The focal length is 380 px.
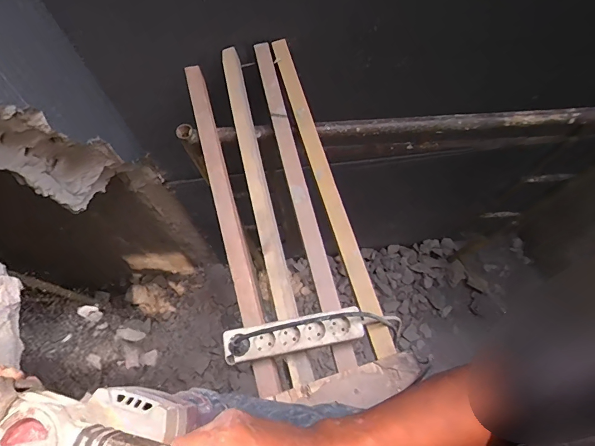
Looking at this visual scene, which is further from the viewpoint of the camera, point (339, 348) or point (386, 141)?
point (386, 141)

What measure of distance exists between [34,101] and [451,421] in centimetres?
94.7

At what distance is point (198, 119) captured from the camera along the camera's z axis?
91.4 cm

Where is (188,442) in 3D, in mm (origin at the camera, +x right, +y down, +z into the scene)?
(-83, 167, 292)

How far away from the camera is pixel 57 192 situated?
1.038m

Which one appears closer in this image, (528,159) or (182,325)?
(528,159)

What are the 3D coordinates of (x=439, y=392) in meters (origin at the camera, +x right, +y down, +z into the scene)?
(0.141, 0.168, 0.380)

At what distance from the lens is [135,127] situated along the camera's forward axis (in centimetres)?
120.5

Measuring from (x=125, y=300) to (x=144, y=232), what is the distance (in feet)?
2.456

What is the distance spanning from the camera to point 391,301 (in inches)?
96.31

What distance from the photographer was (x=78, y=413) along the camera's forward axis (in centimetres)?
31.7

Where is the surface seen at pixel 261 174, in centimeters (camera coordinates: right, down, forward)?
(-8.1, -11.0, 86.6)

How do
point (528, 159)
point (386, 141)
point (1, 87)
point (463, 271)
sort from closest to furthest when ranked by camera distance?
point (1, 87) → point (386, 141) → point (528, 159) → point (463, 271)

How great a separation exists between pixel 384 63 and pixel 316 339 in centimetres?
81.1

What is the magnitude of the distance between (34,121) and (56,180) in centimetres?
28.5

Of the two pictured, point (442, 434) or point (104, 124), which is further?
point (104, 124)

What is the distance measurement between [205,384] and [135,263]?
0.865 meters

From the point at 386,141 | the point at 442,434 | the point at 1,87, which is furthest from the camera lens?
the point at 386,141

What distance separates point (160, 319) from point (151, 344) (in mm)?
161

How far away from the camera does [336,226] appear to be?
0.788 m

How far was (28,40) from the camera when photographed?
2.661 ft

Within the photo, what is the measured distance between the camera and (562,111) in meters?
0.963

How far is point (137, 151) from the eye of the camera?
1362 mm
